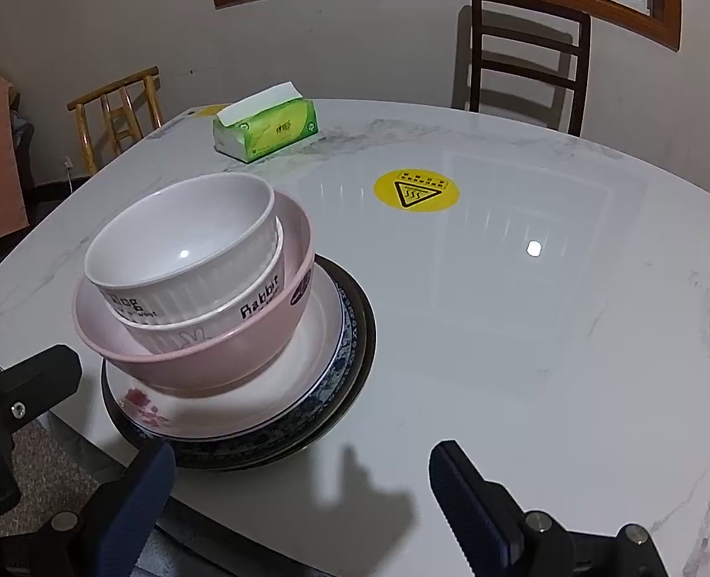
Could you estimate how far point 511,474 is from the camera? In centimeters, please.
20.0 cm
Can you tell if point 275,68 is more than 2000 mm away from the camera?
no
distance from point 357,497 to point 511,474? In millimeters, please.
97 mm
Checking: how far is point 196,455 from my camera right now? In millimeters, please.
186 mm
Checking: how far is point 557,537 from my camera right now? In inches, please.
2.4 in
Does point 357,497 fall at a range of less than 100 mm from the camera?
no
